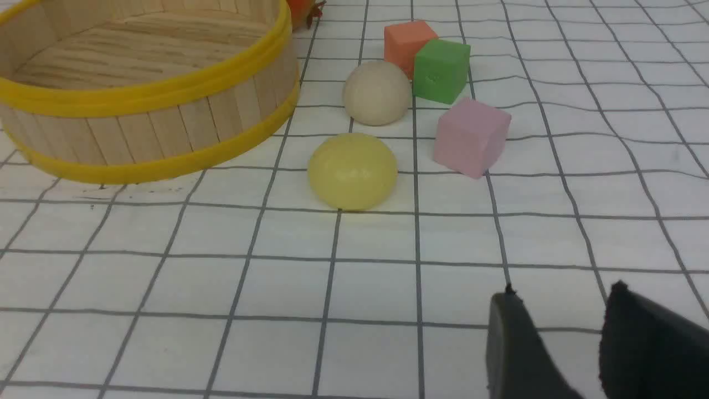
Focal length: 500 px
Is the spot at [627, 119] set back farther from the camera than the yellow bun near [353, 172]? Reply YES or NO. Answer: YES
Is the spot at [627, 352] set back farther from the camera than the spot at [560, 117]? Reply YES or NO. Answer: NO
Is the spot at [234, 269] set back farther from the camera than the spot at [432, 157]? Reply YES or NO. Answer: NO
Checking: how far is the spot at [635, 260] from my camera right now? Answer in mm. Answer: 271 millimetres
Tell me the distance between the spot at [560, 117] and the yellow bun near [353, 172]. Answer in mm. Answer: 175 millimetres
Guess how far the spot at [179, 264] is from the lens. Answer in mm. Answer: 281 millimetres
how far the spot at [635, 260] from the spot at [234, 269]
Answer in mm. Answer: 217 millimetres
